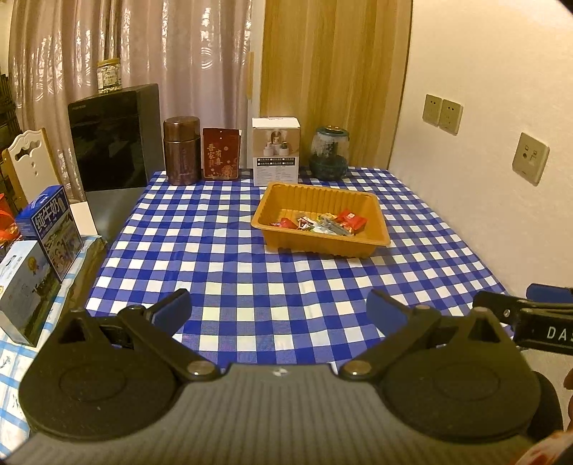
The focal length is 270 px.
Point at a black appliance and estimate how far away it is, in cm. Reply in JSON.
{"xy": [116, 128], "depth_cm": 78.6}
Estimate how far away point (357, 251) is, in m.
0.521
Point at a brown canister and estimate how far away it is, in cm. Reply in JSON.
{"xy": [182, 131], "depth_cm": 68.5}
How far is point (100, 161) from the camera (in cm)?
84.4
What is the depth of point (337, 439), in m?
0.038
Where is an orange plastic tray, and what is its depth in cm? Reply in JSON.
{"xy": [289, 200], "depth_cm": 67.8}
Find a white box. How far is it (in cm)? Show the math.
Location: (277, 165)
Opposite edges: (252, 152), (299, 152)
Size in the image = 299 - 252 = 47 px
Physical size ≈ 13.3 cm
Depth = focal length · physical size / size in the image = 270 · 13.3 / 47 = 76.4 cm
